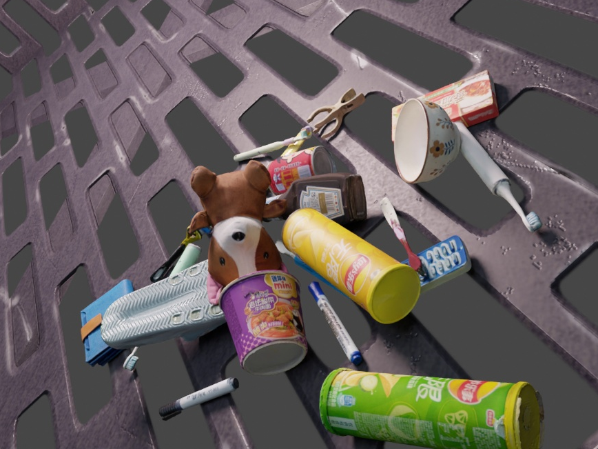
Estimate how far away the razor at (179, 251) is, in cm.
108.6
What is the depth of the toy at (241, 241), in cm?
88.2
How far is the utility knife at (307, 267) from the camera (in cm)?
87.9
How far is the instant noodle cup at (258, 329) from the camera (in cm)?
80.2
